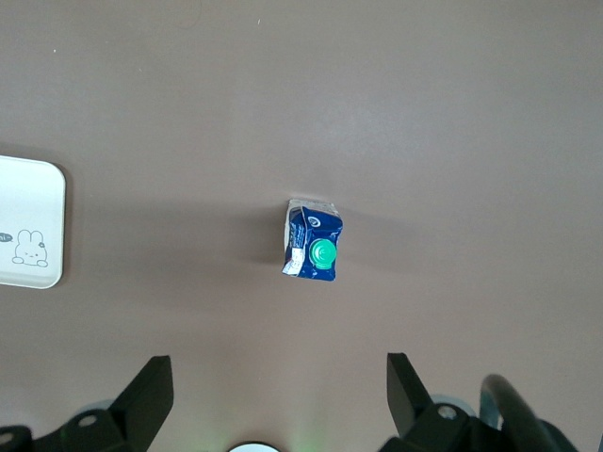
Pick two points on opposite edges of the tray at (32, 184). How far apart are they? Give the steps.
True size ≈ 22.0 cm
Edge pixels: (32, 160), (32, 287)
Size in the image = 287 - 160 = 127 px
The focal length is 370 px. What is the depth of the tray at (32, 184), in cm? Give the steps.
Depth = focal length × true size / size in the image = 370 × 22.0 / 127 = 64.1 cm
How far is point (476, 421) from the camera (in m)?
0.106
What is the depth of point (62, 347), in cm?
65.6
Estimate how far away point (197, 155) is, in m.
0.603
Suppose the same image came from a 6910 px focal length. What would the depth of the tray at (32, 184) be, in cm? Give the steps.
Depth = focal length × true size / size in the image = 6910 × 22.0 / 127 = 1197.0 cm
